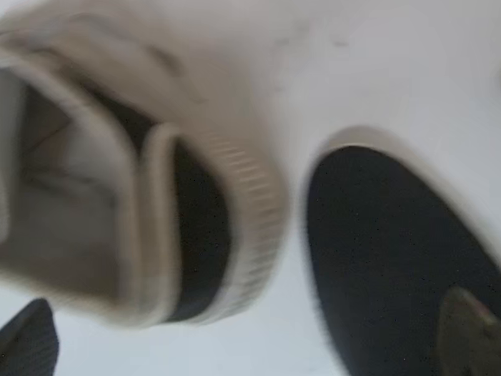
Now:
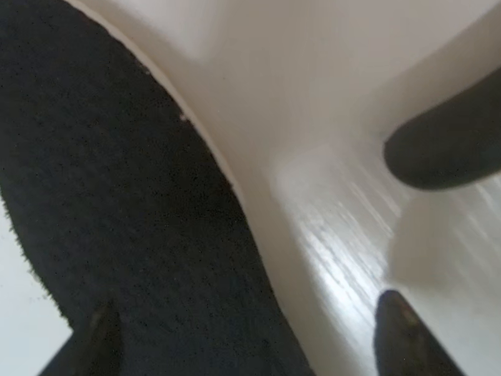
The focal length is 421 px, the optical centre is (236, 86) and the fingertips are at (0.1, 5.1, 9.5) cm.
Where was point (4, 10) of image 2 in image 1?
[356, 160]
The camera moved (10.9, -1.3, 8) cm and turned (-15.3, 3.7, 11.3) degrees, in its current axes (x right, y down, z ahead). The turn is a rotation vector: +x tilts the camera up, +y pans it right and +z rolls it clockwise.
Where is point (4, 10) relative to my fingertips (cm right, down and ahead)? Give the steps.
In image 1: (356, 160)
Lens distortion: small
Corrected for the turn = (356, 160) rotated by (15.3, -3.7, -11.3) degrees = (328, 25)
Shift in x = 328 - 4 = 324 px
Pixels from centre = 328 - 236 = 92 px
Depth = (focal length * move right - pixels from centre * move ahead) / shift = (421 * 10.9 - 92 * 8) / 324 = (4588.9 - 736) / 324 = 3852.9 / 324 = 11.9 cm
Right of the camera: about -6.6 cm
Down from the camera: about -2.0 cm
From the fingertips = (right, down, depth) - fingertips = (-6.6, -2.0, 11.9) - (0.1, 5.1, 9.5) = (-6.7, -7.1, 2.4) cm
Between the fingers? no
